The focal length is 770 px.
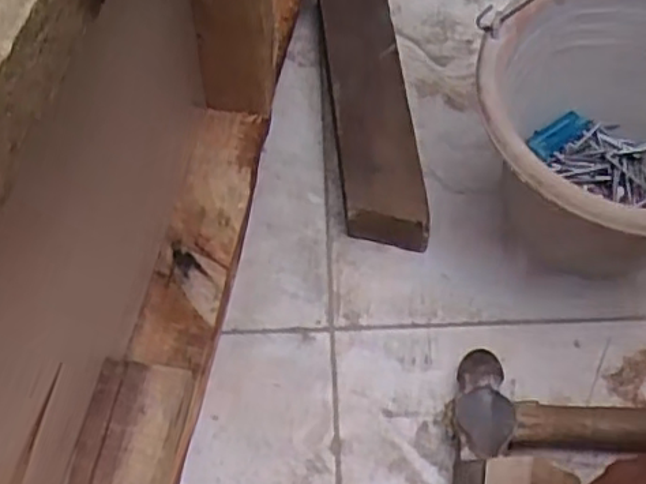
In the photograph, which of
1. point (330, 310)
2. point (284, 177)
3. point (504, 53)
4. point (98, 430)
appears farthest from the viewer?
point (284, 177)

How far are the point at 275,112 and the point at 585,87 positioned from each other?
0.927 feet

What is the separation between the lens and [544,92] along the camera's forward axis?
0.638 metres

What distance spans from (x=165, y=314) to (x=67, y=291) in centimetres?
7.1

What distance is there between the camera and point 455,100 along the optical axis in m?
0.740

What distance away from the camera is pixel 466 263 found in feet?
2.097

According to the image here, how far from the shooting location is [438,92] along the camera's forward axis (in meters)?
0.740

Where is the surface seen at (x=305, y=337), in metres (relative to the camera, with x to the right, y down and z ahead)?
(-0.013, 0.075, 0.611)

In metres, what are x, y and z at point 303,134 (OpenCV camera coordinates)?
(-0.018, -0.101, 0.716)

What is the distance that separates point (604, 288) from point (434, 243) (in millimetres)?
147

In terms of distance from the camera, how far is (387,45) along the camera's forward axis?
0.718 meters

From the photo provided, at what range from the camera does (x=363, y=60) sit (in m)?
0.699

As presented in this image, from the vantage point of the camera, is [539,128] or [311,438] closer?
[311,438]

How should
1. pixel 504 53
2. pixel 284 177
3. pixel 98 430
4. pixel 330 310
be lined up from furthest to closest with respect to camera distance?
1. pixel 284 177
2. pixel 330 310
3. pixel 504 53
4. pixel 98 430

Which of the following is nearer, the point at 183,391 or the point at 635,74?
the point at 183,391

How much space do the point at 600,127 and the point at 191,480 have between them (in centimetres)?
45.3

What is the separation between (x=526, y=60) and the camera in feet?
1.943

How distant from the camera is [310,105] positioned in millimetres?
732

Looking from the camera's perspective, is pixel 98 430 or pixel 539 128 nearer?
pixel 98 430

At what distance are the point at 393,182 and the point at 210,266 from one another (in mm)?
162

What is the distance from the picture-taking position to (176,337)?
56.7 cm

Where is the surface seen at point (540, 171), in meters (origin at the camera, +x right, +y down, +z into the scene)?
(0.142, -0.046, 0.493)

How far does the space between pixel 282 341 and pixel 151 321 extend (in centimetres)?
10.2
